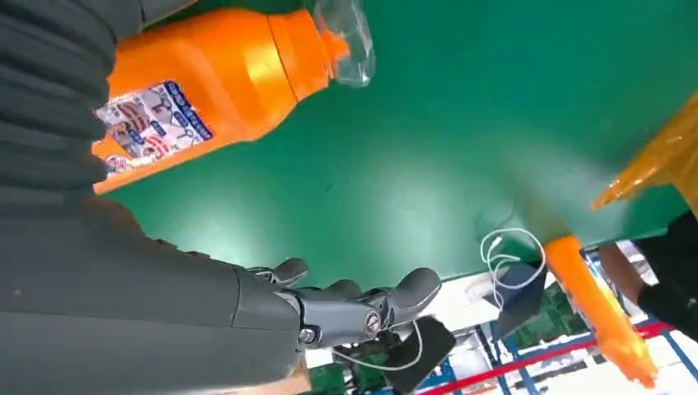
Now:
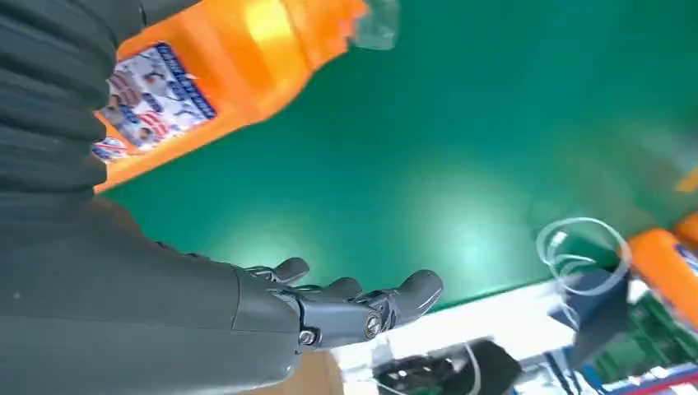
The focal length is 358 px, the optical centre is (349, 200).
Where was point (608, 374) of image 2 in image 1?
[523, 341]
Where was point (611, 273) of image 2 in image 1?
[534, 267]
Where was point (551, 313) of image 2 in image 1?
[484, 295]
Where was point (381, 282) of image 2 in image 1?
[349, 272]
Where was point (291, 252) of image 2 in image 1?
[279, 248]
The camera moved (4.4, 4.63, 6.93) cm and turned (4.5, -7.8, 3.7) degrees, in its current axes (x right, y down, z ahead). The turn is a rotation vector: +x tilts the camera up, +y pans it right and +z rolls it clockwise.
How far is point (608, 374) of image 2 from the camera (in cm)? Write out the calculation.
Match in image 1: (523, 341)
Lens distortion: small
With the camera's turn undone = (523, 341) rotated by (-4.5, 7.8, -3.7) degrees = (607, 374)
Shift in x = 607 - 608 = -1 px, too small to triangulate
Depth by eye ≈ 208.3 cm
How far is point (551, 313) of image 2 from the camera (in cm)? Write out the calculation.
Match in image 1: (484, 295)
Lens distortion: small
With the camera's turn undone = (484, 295) rotated by (-4.5, 7.8, -3.7) degrees = (555, 322)
Shift in y = 322 - 313 = 9 px, too small to triangulate
Depth by eye ≈ 73.2 cm
